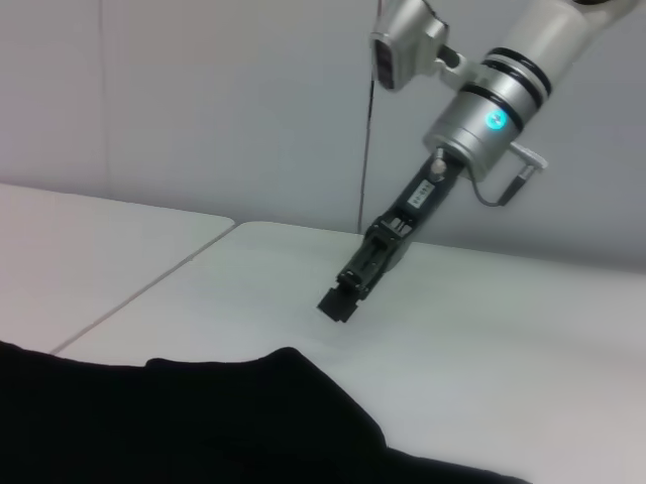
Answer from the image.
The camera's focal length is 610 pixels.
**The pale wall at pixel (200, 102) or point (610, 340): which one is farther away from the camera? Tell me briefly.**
Farther: the pale wall at pixel (200, 102)

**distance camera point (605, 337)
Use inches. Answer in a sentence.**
The camera is 22.5 inches from point (605, 337).

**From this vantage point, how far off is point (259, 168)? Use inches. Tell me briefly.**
Roughly 33.8 inches from the viewpoint.

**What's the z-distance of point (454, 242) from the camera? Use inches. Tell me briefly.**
32.7 inches or so.

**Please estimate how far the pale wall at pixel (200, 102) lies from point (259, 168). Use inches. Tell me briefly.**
Looks like 4.7 inches.

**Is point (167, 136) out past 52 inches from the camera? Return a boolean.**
False

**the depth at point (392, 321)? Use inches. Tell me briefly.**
About 22.8 inches.

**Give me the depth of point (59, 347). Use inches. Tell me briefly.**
Looks like 19.8 inches.

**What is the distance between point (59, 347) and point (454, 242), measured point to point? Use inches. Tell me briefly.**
Around 20.5 inches, point to point.

